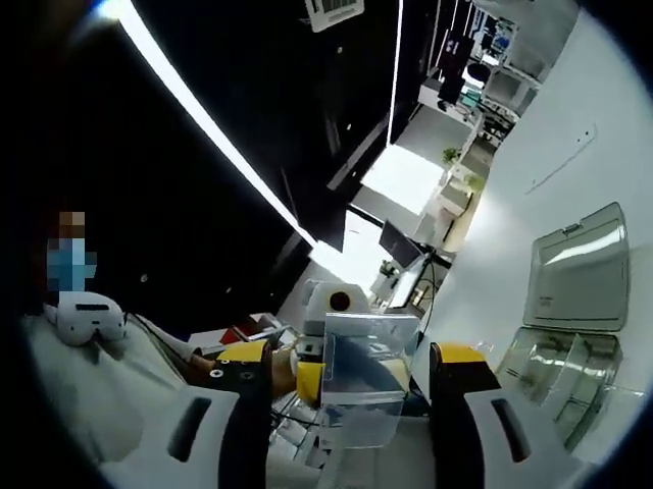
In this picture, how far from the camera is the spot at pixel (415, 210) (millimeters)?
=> 4359 mm.
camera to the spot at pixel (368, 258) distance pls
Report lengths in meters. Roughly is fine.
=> 4.10 m.
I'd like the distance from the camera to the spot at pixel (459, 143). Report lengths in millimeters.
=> 4282 mm.
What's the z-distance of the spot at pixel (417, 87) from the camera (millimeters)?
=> 4088 mm.
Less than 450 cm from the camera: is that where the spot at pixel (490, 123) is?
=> Yes.
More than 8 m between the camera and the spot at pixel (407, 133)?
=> No.
